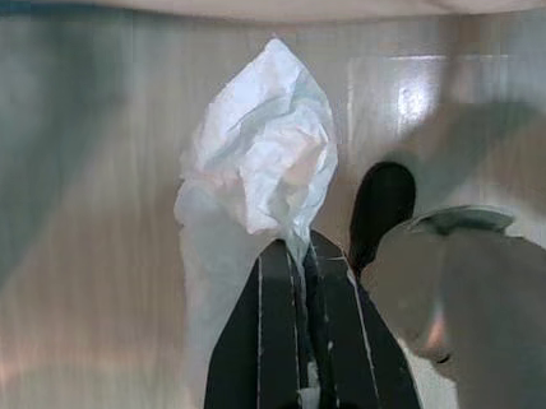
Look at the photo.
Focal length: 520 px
Is the surface at <55, 252> less than 60 inches away from where the picture was taken? Write 1 for yes and 0 for no.
Answer: 1
Is the pale wooden floor at <65, 242> less than 40 inches away from where the picture was taken? Write 1 for yes and 0 for no.
Answer: 1
Is the crumpled white tissue at <255, 158> less than 2 inches away from where the picture was taken? Write 1 for yes and 0 for no.
Answer: 0
Is the surface at <308, 293> less than 1.6 inches away from where the picture was taken? Write 1 for yes and 0 for no.
Answer: 0
Is the surface at <297, 263> less than 1.7 inches away from where the picture was taken? Write 1 for yes and 0 for no.
Answer: 0
Is the surface at <103, 224> less than 45 inches away from where the picture was taken? Write 1 for yes and 0 for no.
Answer: 1
Let me check the distance from the crumpled white tissue at <255, 158> to the pale wooden floor at <65, 242>. No need to be exact. Reply in plain English.
Answer: Just about 27 inches.
